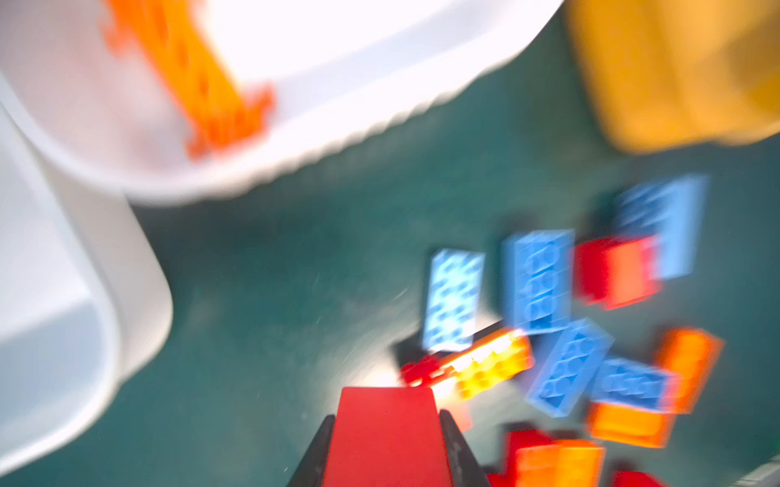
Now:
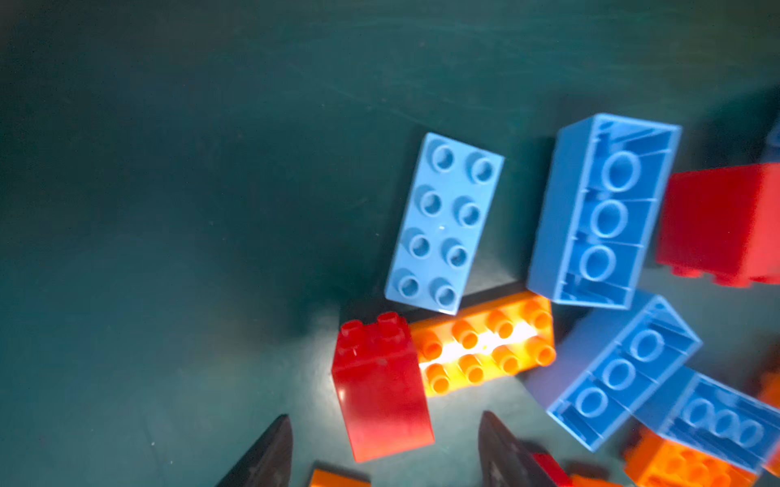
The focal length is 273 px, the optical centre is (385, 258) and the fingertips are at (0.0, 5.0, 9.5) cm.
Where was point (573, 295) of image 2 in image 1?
[527, 329]
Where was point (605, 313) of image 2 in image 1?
[551, 334]
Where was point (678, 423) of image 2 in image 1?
[611, 391]
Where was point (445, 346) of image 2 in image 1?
[464, 369]
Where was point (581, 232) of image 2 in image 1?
[523, 295]
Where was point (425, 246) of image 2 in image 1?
[443, 314]
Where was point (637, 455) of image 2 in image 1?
[594, 418]
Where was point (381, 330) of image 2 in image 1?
[424, 367]
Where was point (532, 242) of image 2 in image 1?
[504, 298]
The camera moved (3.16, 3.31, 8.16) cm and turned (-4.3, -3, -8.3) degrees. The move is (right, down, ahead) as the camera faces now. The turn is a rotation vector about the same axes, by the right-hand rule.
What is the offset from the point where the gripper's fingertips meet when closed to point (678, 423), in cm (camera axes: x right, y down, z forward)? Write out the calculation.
Same point in image 1: (611, 391)
Lens distortion: small
Corrected for the turn = (611, 391) rotated by (4.3, 3, 8.3) degrees = (606, 404)
Disparity in x = 606 − 678 = -72 px
Pixels from centre = 606 − 385 = 221 px
Depth = (focal length × move right − pixels from centre × move ahead) / disparity = (273 × 3.16 − 221 × 8.16) / (-72) = (862.68 − 1803.36) / (-72) = -940.68 / (-72) = 13.1 cm
Right of the camera ≈ 14.2 cm
Down from the camera ≈ 7.4 cm
Offset = (right, down, depth) − fingertips = (14.2, 7.4, 13.1) − (0.0, 5.0, 9.5) = (14.2, 2.4, 3.6) cm
Between the fingers? no
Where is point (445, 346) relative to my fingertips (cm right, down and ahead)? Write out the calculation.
Same point in image 1: (464, 369)
Lens distortion: small, but non-square pixels can throw off triangulation
Depth by eye ≈ 12.2 cm
Right of the camera ≈ 2.7 cm
Down from the camera ≈ 3.7 cm
Offset = (right, down, depth) − fingertips = (2.7, 3.7, 12.2) − (0.0, 5.0, 9.5) = (2.7, -1.3, 2.7) cm
Between the fingers? no
